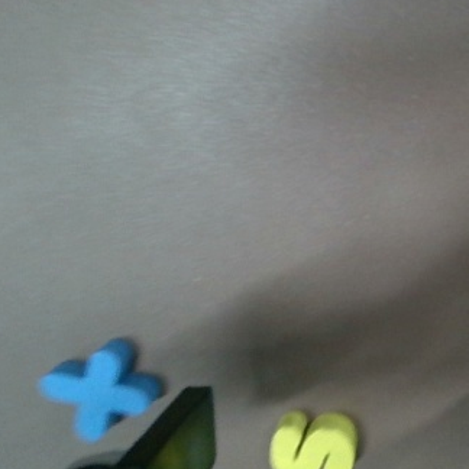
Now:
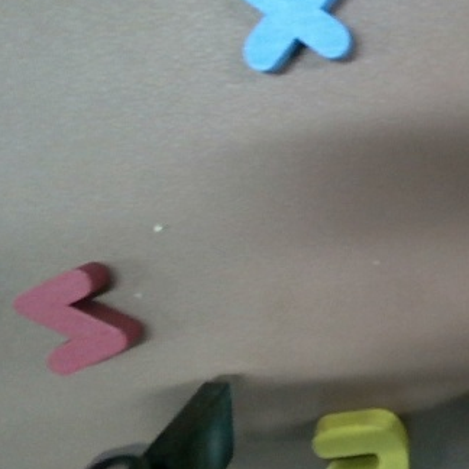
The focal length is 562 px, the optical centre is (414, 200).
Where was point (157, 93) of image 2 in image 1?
[39, 467]
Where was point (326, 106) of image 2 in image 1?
hidden
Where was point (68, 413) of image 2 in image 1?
out of view
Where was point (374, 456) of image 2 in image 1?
out of view
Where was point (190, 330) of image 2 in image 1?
out of view
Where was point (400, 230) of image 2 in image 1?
out of view
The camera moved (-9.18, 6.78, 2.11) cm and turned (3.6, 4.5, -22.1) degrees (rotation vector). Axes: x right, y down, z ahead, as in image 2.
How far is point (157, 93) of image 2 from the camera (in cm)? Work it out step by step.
In image 1: (39, 467)
Lens distortion: too large to triangulate
Estimated depth ≈ 13.9 cm
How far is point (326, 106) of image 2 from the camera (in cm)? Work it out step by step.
In image 1: hidden, so can't triangulate
Estimated depth ≈ 13.9 cm
